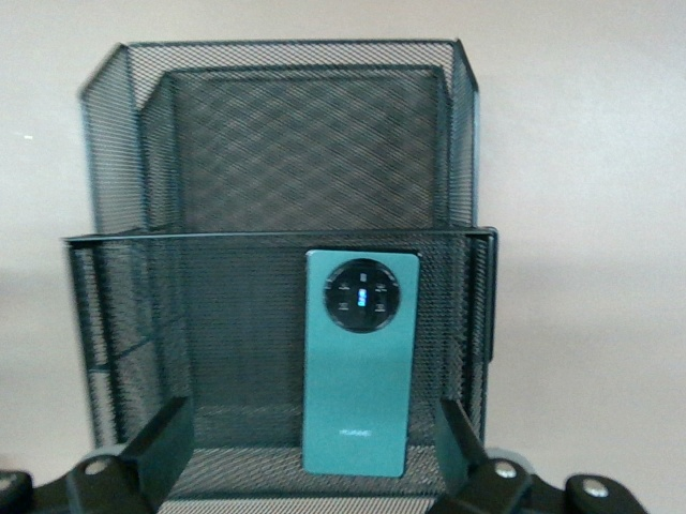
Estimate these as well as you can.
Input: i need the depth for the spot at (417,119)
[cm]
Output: About 37.4 cm.
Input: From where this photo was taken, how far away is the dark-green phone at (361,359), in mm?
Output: That's 265 mm.
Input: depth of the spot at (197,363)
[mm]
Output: Looks like 405 mm.
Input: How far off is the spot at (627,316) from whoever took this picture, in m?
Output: Looks like 0.403 m.
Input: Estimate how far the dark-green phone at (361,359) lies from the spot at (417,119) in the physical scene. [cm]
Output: Around 22.6 cm.
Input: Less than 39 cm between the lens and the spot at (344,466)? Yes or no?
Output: Yes
